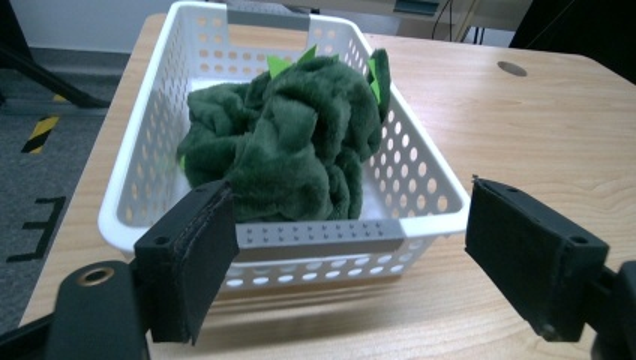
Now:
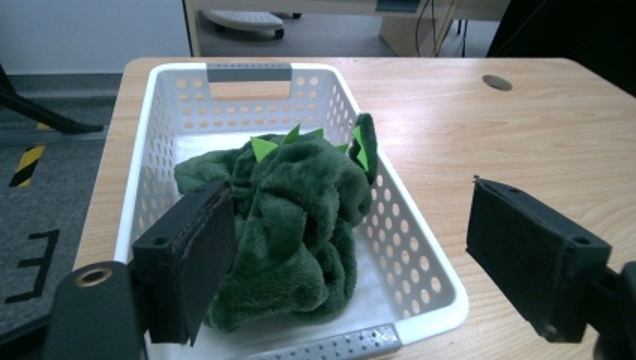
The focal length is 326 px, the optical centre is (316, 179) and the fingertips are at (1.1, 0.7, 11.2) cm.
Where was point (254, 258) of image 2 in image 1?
[262, 151]
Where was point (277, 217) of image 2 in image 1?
[288, 114]
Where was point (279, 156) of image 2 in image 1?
[294, 68]
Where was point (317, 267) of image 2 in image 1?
[324, 172]
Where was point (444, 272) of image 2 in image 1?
[452, 187]
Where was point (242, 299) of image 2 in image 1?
[247, 189]
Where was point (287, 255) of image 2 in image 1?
[296, 149]
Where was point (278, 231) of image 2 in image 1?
[288, 126]
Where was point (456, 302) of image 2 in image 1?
[462, 210]
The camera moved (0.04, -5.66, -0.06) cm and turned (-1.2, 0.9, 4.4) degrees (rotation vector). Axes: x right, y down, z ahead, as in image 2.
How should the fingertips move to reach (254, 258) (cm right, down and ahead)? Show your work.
Match in image 1: (262, 151)
Lens distortion: small
With the camera's turn undone = (262, 151) rotated by (1.2, -0.9, -4.4) degrees = (254, 148)
Shift in y = 148 - 258 = -110 px
Pixels from centre = 148 - 179 = -31 px
Depth = (focal length × move down - pixels from centre × move ahead) / shift = (326 × (-5.66) - (-31) × (-0.06)) / (-110) = (-1845.16 - 1.86) / (-110) = -1847.02 / (-110) = 16.8 cm
Right of the camera = (x - centre x) × depth / focal length = (254 - 316) × 16.8 / 326 = -3.2 cm
Down from the camera = (y - centre y) × depth / focal length = (258 - 179) × 16.8 / 326 = 4.1 cm
Offset = (right, down, depth) - fingertips = (-3.2, 4.1, 16.8) - (1.1, 0.7, 11.2) = (-4.3, 3.4, 5.6) cm
Between the fingers? no
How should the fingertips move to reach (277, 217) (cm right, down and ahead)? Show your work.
Match in image 1: (288, 114)
Lens distortion: small
With the camera's turn undone = (288, 114) rotated by (1.2, -0.9, -4.4) degrees = (278, 109)
Shift in y = 109 - 217 = -108 px
Pixels from centre = 109 - 179 = -70 px
Depth = (focal length × move down - pixels from centre × move ahead) / shift = (326 × (-5.66) - (-70) × (-0.06)) / (-108) = (-1845.16 - 4.2) / (-108) = -1849.36 / (-108) = 17.1 cm
Right of the camera = (x - centre x) × depth / focal length = (277 - 316) × 17.1 / 326 = -2.0 cm
Down from the camera = (y - centre y) × depth / focal length = (217 - 179) × 17.1 / 326 = 2.0 cm
Offset = (right, down, depth) - fingertips = (-2.0, 2.0, 17.1) - (1.1, 0.7, 11.2) = (-3.1, 1.3, 5.9) cm
Between the fingers? no
